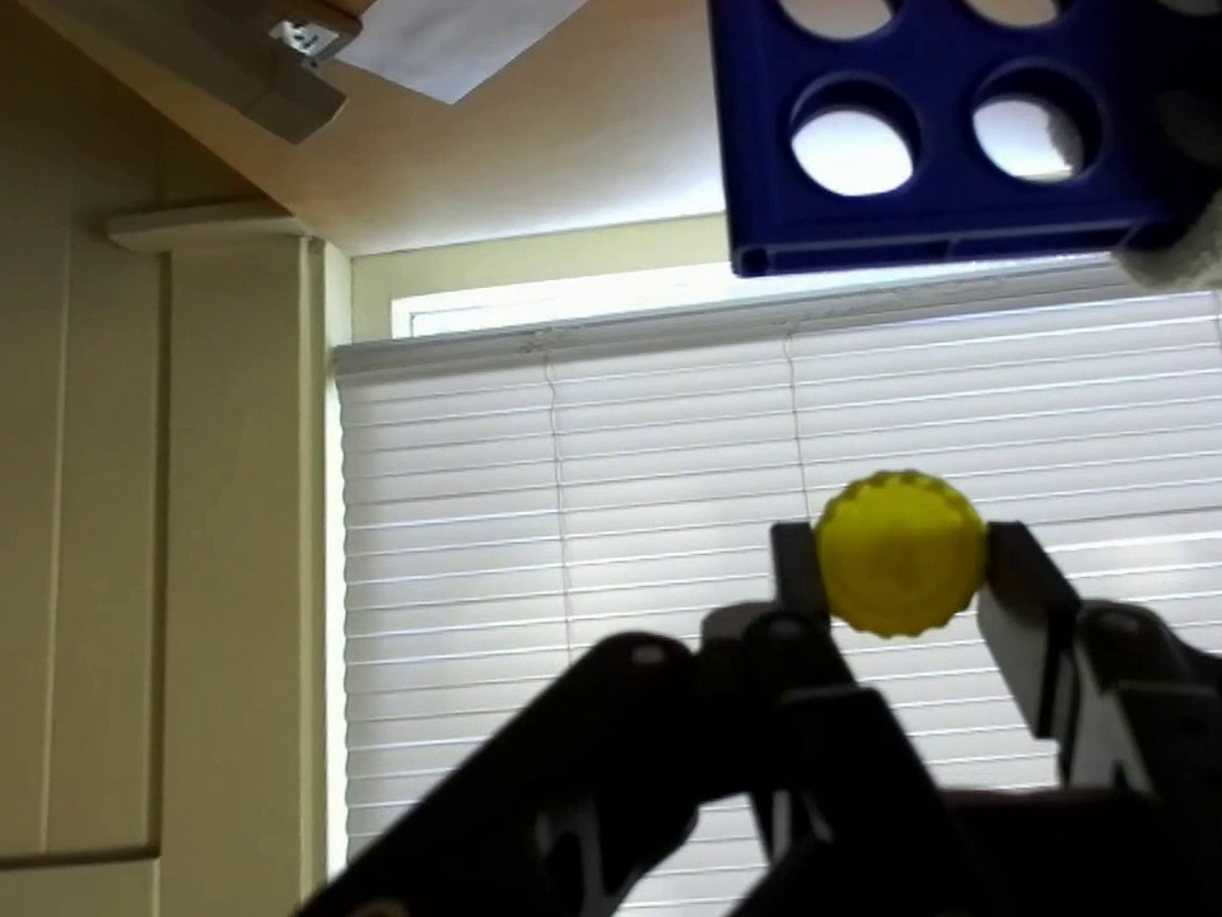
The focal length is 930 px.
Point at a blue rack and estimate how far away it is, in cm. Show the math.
Position in the image: (1123, 55)
Edges: (721, 138), (1198, 138)
Size in pixels = 1198 − 721 = 477 px
Physical size ≈ 9.0 cm
Depth = focal length × physical size / size in pixels = 930 × 9.0 / 477 = 17.5 cm
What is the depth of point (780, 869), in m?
0.088
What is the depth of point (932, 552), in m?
0.161
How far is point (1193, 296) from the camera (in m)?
0.745
